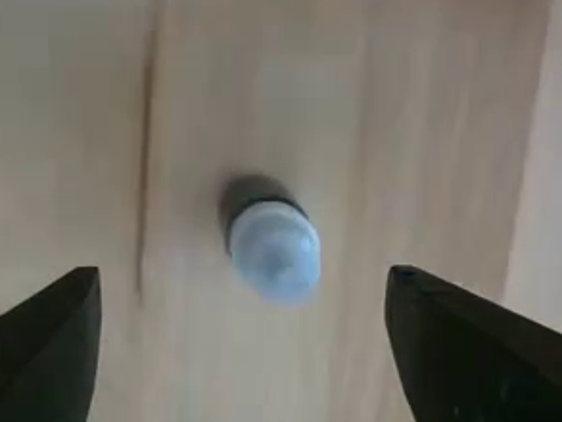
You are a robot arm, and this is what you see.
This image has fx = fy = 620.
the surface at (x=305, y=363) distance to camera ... 16.8 centimetres
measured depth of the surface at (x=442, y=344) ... 9.7 centimetres
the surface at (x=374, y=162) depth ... 15.7 centimetres
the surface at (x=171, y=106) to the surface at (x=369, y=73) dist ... 4.8 centimetres
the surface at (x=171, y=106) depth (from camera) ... 14.5 centimetres
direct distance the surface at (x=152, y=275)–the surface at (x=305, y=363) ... 4.7 centimetres
